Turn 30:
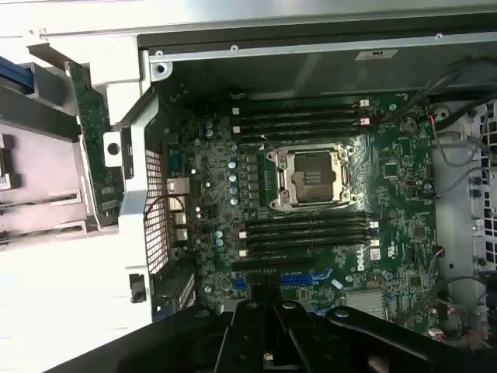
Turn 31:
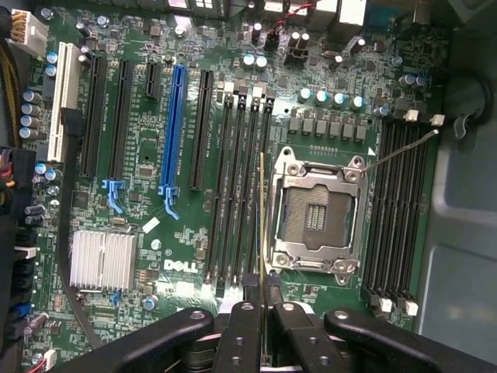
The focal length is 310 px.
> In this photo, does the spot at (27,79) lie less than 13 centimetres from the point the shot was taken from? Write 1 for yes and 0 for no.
0
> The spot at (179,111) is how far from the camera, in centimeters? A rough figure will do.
23 centimetres
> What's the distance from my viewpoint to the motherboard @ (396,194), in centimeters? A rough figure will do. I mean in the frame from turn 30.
36 centimetres
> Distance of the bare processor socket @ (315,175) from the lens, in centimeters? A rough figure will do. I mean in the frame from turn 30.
35 centimetres
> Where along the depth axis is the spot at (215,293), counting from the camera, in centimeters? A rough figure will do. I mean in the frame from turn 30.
36 centimetres
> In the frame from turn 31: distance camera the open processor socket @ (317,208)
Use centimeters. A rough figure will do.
24 centimetres
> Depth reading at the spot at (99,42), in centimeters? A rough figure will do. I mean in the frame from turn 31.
23 centimetres
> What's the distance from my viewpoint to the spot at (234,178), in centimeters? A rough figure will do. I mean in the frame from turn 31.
24 centimetres
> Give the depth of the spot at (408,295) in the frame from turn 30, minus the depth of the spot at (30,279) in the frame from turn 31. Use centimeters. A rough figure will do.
13 centimetres
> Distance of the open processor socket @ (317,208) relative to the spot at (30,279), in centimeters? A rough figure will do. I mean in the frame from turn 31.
23 centimetres
